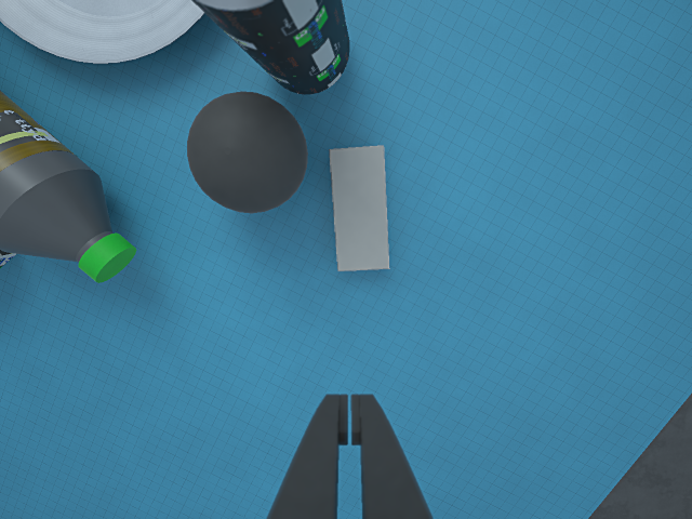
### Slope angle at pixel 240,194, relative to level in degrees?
40°

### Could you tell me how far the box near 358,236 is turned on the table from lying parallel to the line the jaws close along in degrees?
86°

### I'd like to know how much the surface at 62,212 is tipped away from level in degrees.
50°

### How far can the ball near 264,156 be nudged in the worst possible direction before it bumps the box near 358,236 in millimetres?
16 millimeters

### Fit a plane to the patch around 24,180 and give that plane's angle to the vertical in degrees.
52°

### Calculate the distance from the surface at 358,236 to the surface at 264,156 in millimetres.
82 millimeters

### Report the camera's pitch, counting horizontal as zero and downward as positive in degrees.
77°

